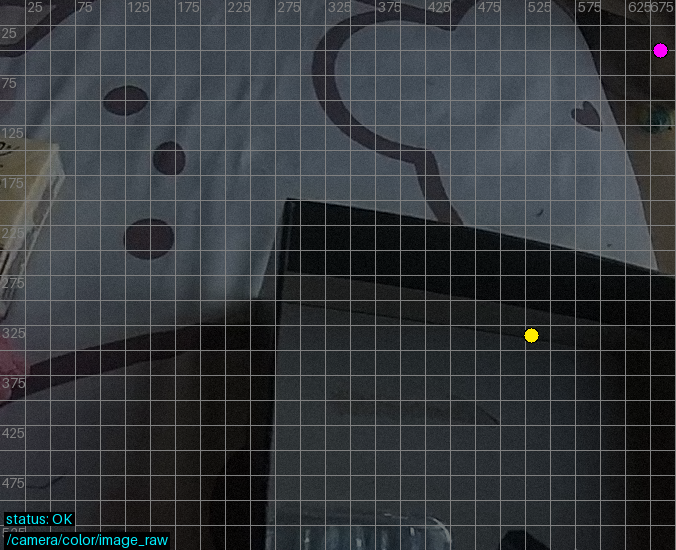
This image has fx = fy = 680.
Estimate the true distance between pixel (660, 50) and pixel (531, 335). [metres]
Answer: 0.304 m
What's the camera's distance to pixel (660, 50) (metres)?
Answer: 0.450 m
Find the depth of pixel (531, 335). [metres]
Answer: 0.286 m
